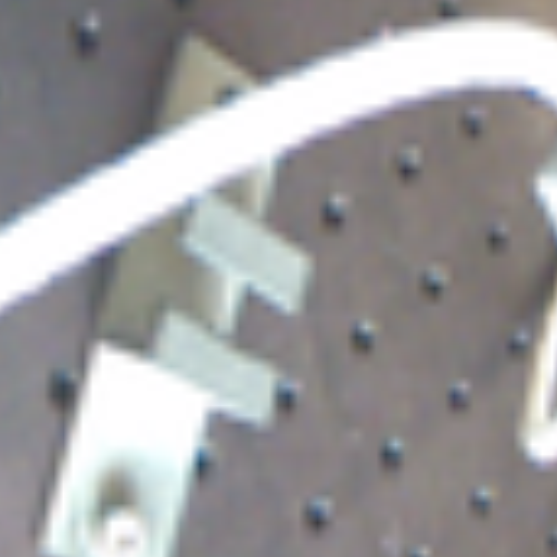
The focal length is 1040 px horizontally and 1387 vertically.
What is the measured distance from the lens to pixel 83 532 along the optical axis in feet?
0.703

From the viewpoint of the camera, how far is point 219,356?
0.662 feet

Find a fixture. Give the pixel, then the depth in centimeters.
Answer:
[171,366], 19.6 centimeters

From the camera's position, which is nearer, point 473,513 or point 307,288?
point 307,288

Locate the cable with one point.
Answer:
[200, 171]

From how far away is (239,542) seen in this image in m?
0.239

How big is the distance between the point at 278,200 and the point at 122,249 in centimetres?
4.3

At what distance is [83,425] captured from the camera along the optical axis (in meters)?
0.214

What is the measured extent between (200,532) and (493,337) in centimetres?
9.7

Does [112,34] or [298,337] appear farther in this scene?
[298,337]

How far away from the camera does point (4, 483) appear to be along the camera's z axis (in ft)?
0.682

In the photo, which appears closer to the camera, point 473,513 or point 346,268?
point 346,268

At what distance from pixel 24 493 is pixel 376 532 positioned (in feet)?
0.307

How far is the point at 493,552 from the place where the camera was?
28.4 cm

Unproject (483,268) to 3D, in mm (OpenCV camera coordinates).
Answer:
(56, -2, 281)

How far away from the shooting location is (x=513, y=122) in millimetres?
287

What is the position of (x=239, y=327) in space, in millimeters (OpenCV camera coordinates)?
(-9, 8, 239)

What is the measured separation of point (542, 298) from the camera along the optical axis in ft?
0.966
